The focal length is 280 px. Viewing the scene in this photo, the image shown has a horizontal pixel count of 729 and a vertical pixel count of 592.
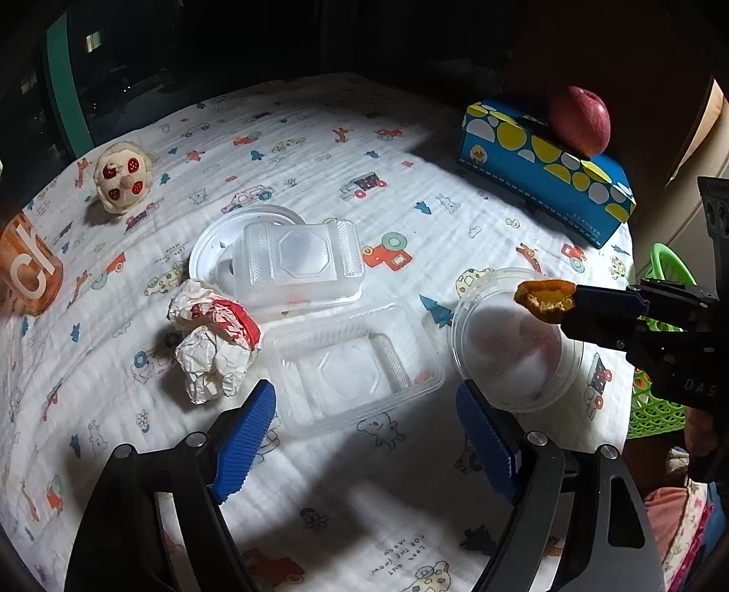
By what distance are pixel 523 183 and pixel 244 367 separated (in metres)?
0.338

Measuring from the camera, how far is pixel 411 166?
0.964 feet

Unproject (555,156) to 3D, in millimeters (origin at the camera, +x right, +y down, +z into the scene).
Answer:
(205, -164, 215)

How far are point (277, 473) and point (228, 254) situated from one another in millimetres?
169

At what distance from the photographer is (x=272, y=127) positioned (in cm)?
34.0

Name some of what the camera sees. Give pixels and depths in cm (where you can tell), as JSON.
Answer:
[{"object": "small plush toy", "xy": [121, 176]}, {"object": "red apple", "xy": [578, 121]}, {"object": "green mesh basket", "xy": [655, 401]}, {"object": "clear rectangular container", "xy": [351, 367]}, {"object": "white round lid", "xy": [205, 255], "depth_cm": 19.6}, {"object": "blue tissue box", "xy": [541, 169], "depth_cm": 23.6}]

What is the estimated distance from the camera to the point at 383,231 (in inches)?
9.17

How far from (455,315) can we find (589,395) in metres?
0.134

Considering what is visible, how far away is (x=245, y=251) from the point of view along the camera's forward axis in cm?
15.3

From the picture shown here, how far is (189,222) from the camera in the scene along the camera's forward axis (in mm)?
222

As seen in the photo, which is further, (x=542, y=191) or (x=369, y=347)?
(x=542, y=191)

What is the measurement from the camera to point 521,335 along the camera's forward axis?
0.611 feet

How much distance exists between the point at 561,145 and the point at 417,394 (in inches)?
11.91

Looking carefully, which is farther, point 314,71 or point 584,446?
point 314,71

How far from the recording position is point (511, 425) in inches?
3.21

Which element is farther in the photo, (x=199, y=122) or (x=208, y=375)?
(x=199, y=122)

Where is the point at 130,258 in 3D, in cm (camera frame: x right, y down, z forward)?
(-21.7, -4.7, 19.0)

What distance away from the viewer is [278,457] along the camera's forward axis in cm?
13.8
